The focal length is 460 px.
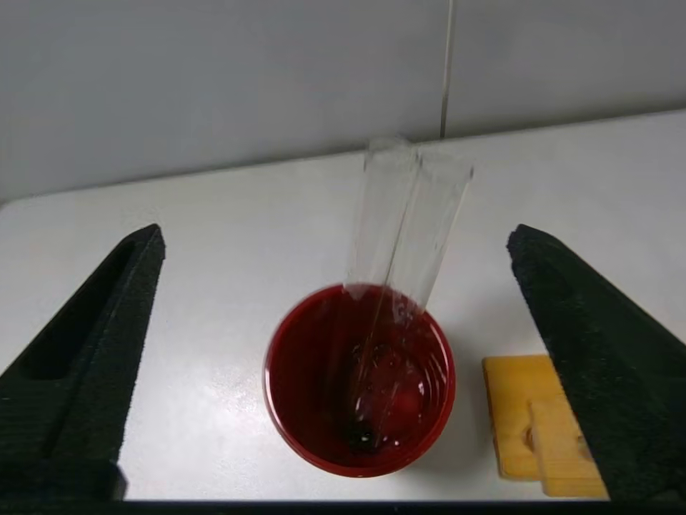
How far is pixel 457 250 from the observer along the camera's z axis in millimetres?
309

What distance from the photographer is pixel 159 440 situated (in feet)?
0.952

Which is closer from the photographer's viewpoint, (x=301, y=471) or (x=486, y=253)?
(x=301, y=471)

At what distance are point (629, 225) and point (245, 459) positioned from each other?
27.6 centimetres

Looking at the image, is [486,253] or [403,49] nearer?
[403,49]

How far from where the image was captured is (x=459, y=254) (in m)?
0.307

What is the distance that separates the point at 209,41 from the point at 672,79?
0.284 m

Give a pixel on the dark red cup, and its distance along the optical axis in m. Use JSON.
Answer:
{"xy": [359, 380], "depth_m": 0.278}

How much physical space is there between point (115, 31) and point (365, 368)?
240 millimetres

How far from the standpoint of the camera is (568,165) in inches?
12.58

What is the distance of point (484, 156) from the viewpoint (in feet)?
1.088

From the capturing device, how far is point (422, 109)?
31.7 centimetres

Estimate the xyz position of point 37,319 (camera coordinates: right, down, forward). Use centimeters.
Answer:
(-23.9, 4.8, 33.7)

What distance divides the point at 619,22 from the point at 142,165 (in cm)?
32.8

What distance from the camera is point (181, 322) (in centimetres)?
31.8

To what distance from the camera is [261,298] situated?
317 mm

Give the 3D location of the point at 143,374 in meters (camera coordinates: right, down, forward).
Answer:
(-0.139, 0.081, 0.308)
